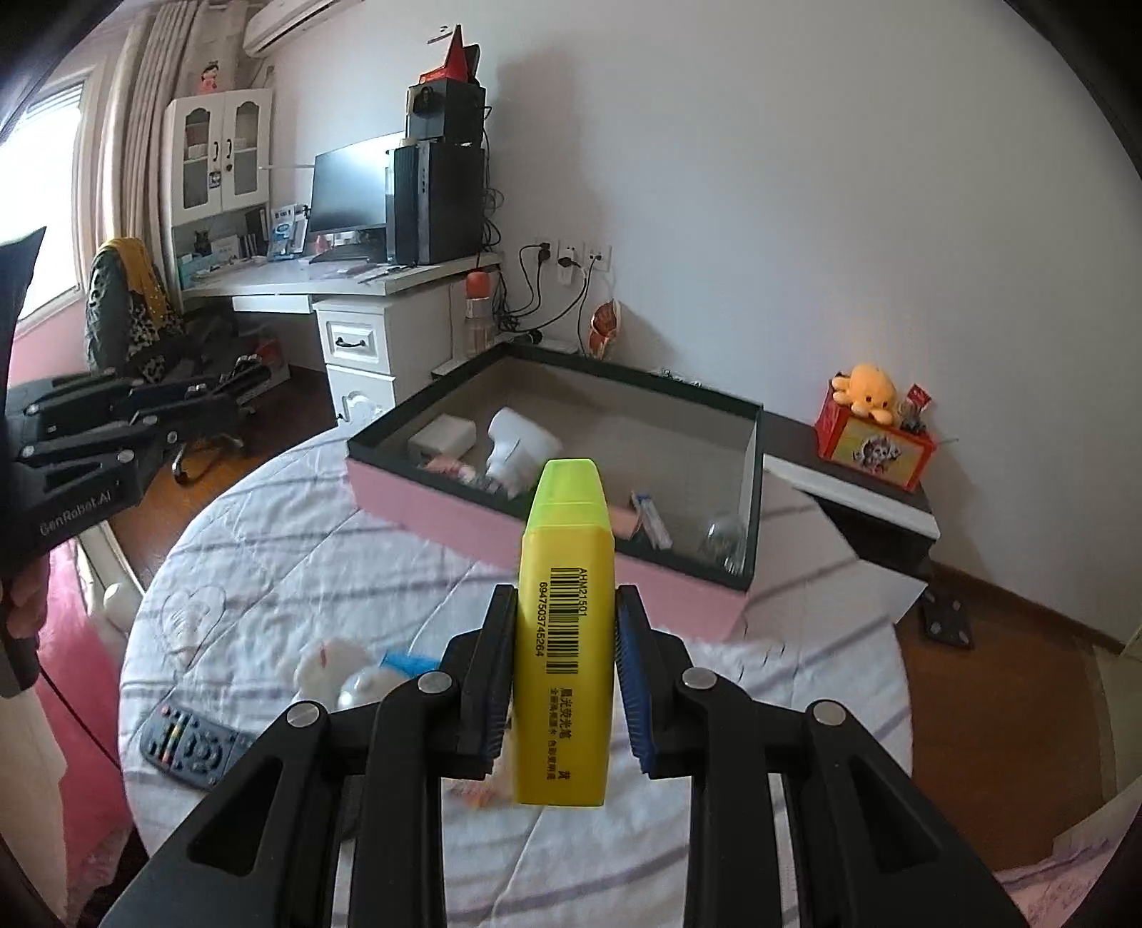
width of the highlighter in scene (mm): 23
